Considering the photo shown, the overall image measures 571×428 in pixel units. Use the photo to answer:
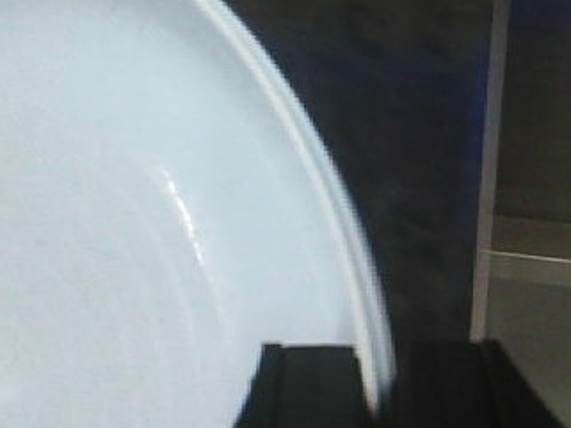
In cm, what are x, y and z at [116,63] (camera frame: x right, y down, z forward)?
(-3.4, -3.1, 18.3)

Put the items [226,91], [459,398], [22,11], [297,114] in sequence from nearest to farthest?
[459,398], [297,114], [226,91], [22,11]

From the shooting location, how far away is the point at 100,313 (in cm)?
19.6

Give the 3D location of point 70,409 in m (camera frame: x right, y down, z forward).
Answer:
(-0.044, 0.040, 0.191)

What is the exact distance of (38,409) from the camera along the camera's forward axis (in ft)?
0.638

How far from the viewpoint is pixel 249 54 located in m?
0.145

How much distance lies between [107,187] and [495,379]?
0.112 metres

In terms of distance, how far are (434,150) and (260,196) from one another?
0.709 ft

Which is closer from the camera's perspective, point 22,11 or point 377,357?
point 377,357

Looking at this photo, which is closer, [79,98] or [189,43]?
[189,43]

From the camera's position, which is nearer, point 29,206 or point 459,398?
point 459,398

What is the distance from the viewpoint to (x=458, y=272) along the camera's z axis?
0.340 metres

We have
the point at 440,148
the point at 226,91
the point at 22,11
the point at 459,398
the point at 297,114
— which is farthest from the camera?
the point at 440,148

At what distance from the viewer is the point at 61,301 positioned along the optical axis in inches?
7.88

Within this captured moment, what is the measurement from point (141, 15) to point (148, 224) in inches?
1.80

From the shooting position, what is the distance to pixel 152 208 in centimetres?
18.9

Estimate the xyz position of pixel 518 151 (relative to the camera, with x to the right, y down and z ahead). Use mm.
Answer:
(227, -60, 842)

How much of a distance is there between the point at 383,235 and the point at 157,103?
0.184 metres

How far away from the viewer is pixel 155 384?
18.4 centimetres

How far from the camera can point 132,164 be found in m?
0.189

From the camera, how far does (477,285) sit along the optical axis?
334 millimetres

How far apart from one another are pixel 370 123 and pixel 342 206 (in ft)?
0.837
